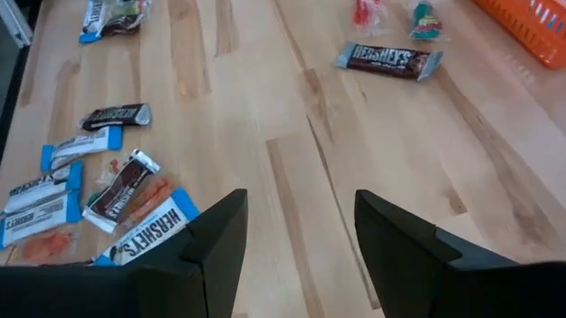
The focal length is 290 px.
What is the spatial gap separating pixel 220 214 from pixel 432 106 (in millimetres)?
230

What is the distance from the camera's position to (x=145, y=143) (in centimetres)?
30.8

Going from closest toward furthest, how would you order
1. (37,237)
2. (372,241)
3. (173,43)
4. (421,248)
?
1. (421,248)
2. (372,241)
3. (37,237)
4. (173,43)

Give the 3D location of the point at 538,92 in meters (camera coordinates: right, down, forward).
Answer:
(0.205, -0.053, 0.236)

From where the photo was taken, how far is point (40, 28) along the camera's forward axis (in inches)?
18.05

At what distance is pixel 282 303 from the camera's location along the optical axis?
216mm

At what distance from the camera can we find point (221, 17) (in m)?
0.37

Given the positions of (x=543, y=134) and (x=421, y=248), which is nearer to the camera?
(x=421, y=248)

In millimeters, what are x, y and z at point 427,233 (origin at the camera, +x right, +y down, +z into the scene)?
(36, 18, 73)

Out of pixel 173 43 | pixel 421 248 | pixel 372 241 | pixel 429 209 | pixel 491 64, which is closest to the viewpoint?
pixel 421 248

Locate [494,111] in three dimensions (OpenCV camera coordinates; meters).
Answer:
(0.171, -0.038, 0.238)

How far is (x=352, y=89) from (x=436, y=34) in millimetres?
95

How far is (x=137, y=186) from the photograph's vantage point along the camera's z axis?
0.872 feet

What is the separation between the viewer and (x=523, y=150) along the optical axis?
0.22m

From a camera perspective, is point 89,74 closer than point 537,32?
No

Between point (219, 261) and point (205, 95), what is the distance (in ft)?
0.89

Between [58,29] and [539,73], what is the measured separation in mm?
607

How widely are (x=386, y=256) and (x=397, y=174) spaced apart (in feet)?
0.54

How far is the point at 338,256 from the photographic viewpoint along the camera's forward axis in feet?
0.72

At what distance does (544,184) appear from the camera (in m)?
0.21

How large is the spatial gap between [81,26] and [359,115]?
0.43 m

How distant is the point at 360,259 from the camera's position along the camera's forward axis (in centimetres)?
21.6

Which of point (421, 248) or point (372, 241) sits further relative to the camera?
point (372, 241)
